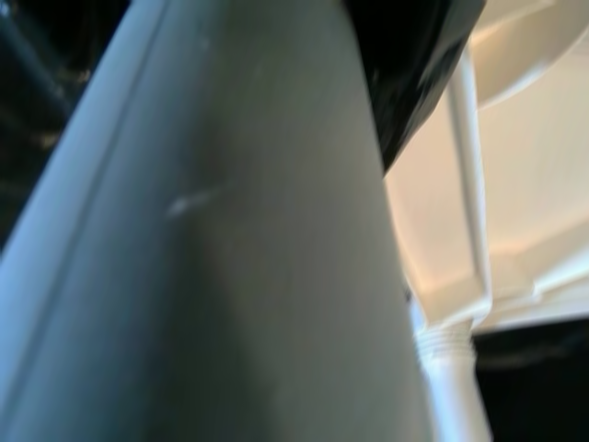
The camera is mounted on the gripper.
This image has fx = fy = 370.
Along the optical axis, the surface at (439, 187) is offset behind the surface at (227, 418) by 15.1 centimetres.
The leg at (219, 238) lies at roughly 4.5 centimetres from the camera.
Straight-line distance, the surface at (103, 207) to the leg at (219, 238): 1.7 centimetres.
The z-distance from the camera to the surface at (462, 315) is 27.7 centimetres.
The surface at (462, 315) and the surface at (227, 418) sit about 27.6 centimetres from each other.
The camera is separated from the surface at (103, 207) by 4.8 centimetres.
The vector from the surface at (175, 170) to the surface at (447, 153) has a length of 14.9 centimetres.
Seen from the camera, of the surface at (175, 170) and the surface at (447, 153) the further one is the surface at (447, 153).
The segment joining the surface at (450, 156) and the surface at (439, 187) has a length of 2.5 centimetres.
